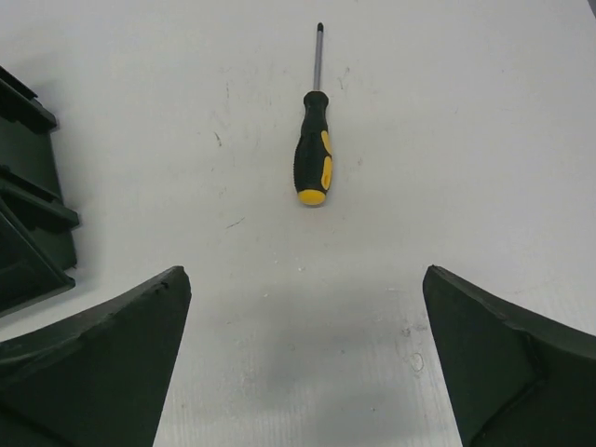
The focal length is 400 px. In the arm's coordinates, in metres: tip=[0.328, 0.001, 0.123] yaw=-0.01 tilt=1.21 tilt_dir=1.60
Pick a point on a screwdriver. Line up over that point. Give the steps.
Screwdriver: at (313, 150)
Where the gripper would land: (330, 311)
Offset right in the image ≈ -0.008 m
Offset up in the image ≈ 0.103 m
Image right, in the arm's axes = (cos(yaw), sin(yaw)) = (cos(-0.01), sin(-0.01)) = (1.000, -0.010)
Image up, in the arm's axes = (-sin(yaw), cos(yaw)) = (0.010, 1.000)
Move = offset right · image right + offset up · image up = -0.008 · (1.000, -0.010) + 0.103 · (0.010, 1.000) = (-0.007, 0.103) m
Goal = tip + move = (0.328, 0.001) + (-0.007, 0.103) = (0.321, 0.104) m
Length of the move = √((-0.007)² + 0.103²) = 0.103 m
Already lined up (within 0.02 m)? 0.103 ≥ 0.02, so no
